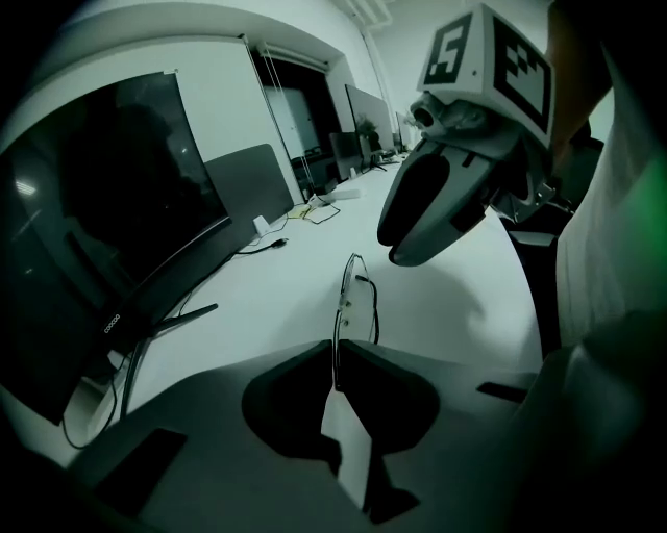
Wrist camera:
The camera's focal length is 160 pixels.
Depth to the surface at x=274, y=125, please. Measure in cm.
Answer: Measured from the camera, the surface at x=274, y=125 is 63.0cm away.
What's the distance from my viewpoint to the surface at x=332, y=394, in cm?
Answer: The range from the camera to the surface at x=332, y=394 is 12.2cm.
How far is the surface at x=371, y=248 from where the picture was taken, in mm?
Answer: In this image, the depth of the surface at x=371, y=248 is roughly 270mm.
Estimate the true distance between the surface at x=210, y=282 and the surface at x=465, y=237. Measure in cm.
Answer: The vector from the surface at x=210, y=282 to the surface at x=465, y=237 has a length of 55.8cm.
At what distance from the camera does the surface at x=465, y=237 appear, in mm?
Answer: The camera sees the surface at x=465, y=237 at a depth of 221mm.
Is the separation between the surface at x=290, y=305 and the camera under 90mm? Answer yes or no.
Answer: no
